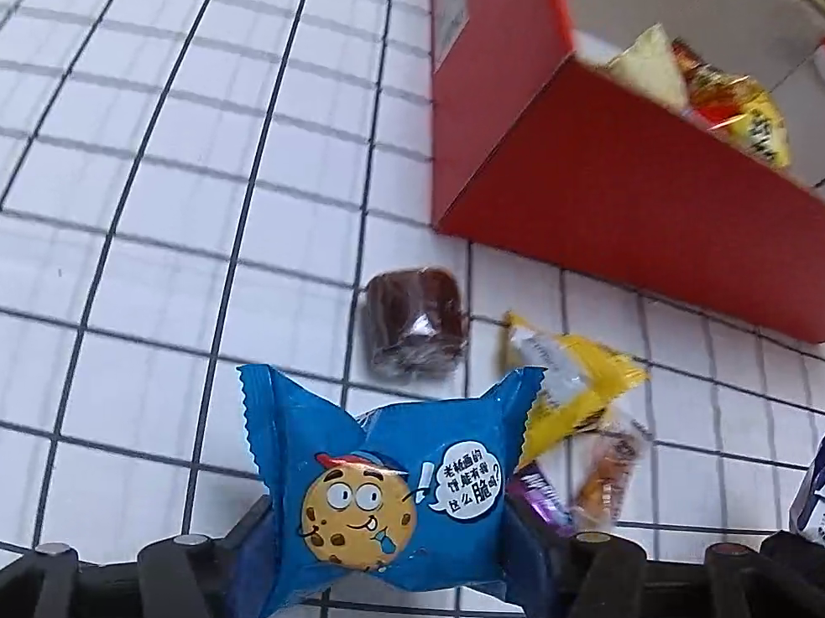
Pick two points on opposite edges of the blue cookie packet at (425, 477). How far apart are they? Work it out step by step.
Physical size ≈ 5.6 cm
Edges: (269, 490), (512, 471)
Size in the image = sqrt((512 - 269)^2 + (490 - 471)^2) = 244 px
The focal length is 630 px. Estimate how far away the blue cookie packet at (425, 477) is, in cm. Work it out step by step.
Distance from the camera = focal length * physical size / size in the image = 630 * 5.6 / 244 = 14.5 cm
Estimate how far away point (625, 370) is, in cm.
21.4
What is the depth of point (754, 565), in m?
0.085
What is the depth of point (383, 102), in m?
0.280
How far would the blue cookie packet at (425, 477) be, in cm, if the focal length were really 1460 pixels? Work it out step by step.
Distance from the camera = focal length * physical size / size in the image = 1460 * 5.6 / 244 = 33.5 cm
